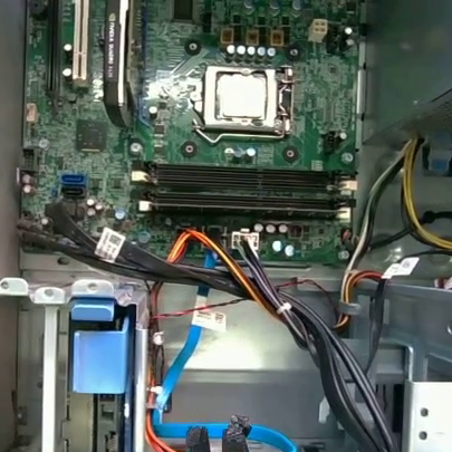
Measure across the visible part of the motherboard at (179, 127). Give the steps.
Physical span ~ 24.1 cm
Endpoints: (25, 122), (355, 133)
Span in pixels = sqrt((355 - 25)**2 + (133 - 122)**2) = 330 px
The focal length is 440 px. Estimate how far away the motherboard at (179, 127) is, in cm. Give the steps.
Depth = focal length * physical span / span in pixels = 440 * 24.1 / 330 = 32.1 cm
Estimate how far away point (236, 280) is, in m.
0.281
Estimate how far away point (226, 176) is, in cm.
31.7
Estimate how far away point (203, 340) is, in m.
0.345
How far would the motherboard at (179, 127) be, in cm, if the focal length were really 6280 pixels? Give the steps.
Depth = focal length * physical span / span in pixels = 6280 * 24.1 / 330 = 458.6 cm
